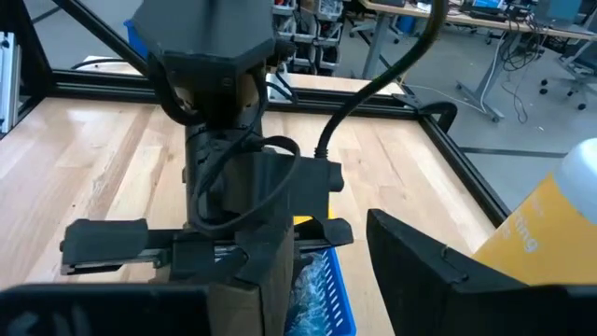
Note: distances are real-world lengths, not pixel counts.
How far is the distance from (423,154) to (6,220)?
0.61 meters

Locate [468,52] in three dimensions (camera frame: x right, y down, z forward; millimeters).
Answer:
(2360, -1643, 4176)

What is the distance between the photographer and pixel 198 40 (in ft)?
0.45

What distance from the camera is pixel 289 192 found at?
5.76 inches

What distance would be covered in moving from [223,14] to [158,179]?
33.3 cm

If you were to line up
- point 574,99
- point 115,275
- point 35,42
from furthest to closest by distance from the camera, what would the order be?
point 574,99 → point 35,42 → point 115,275

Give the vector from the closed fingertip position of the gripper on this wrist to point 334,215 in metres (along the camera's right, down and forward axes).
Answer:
(0.038, 0.043, 0.310)

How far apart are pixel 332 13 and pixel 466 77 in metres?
2.21

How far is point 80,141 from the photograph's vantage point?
455 millimetres

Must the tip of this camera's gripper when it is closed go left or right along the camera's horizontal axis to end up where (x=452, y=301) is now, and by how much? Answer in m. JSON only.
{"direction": "right", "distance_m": 0.018}

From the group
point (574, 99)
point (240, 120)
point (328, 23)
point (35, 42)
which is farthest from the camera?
point (574, 99)

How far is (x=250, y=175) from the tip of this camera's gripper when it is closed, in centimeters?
5.8

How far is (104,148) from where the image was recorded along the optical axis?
0.45 m

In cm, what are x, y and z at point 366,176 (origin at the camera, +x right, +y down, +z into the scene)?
(10.8, 1.0, 49.3)

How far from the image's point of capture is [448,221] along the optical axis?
0.44 metres

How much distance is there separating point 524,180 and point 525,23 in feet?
3.86

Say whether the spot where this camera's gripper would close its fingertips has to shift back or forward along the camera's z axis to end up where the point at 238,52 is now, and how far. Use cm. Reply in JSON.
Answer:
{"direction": "forward", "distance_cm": 3.1}

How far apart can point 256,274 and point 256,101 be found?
0.15 meters

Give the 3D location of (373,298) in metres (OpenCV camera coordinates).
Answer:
(0.083, 0.143, 0.336)

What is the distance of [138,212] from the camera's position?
1.227 feet

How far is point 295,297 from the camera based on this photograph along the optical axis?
10.31 inches

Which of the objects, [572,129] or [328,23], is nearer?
[328,23]

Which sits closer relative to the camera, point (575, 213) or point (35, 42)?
point (575, 213)

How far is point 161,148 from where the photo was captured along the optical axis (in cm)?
47.0

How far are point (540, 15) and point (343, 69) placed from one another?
1.61m

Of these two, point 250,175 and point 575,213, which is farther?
point 575,213

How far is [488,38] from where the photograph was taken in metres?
4.86
